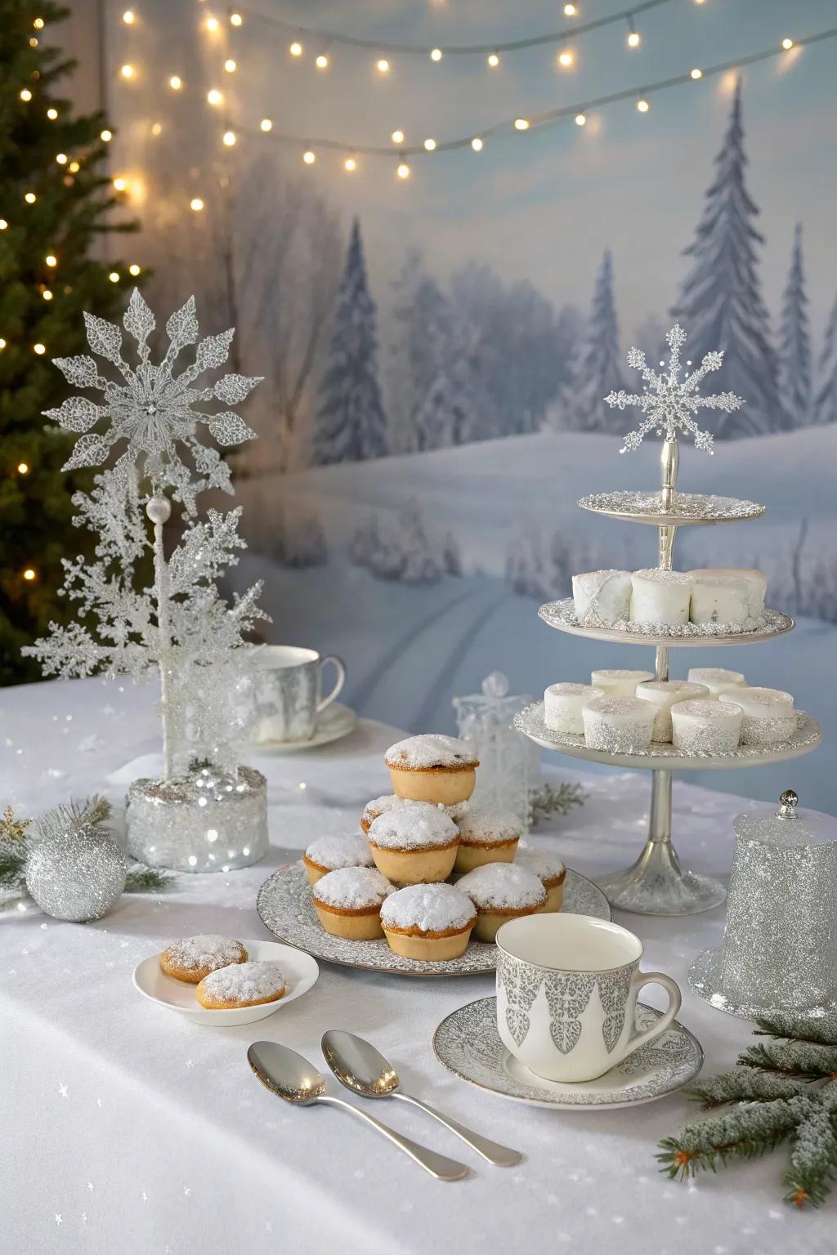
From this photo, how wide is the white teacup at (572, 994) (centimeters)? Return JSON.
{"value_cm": 10}
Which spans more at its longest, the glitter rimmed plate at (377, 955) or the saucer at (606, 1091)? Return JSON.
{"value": "glitter rimmed plate"}
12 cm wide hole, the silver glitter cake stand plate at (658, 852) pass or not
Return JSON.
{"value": false}
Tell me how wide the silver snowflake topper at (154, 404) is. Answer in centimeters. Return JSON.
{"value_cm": 15}
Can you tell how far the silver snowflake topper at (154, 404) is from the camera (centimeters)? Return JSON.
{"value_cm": 142}
